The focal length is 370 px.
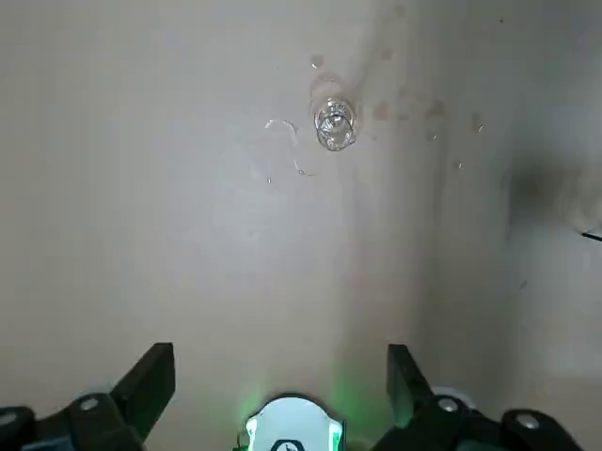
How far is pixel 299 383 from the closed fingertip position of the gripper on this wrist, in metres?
0.594

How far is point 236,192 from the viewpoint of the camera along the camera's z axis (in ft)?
1.894

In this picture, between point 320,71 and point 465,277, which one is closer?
point 320,71

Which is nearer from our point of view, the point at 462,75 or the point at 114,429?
the point at 114,429

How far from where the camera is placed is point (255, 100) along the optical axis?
52.8 centimetres

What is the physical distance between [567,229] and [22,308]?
962 millimetres

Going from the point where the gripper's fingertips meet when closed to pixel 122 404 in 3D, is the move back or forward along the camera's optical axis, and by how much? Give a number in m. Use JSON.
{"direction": "back", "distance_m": 0.050}

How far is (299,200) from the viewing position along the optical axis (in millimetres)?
575

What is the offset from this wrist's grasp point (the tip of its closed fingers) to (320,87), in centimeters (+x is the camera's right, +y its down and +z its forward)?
(3.3, -25.3, 36.0)

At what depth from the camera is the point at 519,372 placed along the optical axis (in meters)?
0.651

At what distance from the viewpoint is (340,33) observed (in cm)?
49.1

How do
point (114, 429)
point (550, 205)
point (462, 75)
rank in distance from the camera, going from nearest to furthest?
point (114, 429)
point (462, 75)
point (550, 205)

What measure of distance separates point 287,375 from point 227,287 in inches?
8.36

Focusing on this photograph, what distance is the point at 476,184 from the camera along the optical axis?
546 millimetres

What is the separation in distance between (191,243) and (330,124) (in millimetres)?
300

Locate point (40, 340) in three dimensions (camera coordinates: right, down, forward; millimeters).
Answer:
(-513, 216, 708)

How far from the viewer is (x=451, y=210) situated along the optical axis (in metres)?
0.562

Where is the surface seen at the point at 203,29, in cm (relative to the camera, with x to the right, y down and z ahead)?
(-13.7, -27.9, 50.1)

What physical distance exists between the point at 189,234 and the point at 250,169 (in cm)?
15.5

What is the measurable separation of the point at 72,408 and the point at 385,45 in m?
0.525

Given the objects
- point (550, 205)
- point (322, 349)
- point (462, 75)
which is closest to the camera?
point (462, 75)

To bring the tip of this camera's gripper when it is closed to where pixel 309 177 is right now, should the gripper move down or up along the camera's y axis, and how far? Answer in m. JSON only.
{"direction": "up", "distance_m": 0.133}

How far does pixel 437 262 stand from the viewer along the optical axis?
593mm

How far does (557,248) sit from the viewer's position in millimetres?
569

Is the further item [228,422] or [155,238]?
[228,422]

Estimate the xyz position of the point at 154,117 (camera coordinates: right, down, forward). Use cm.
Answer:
(-22.3, -17.0, 54.7)

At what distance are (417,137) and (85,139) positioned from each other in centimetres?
50.8
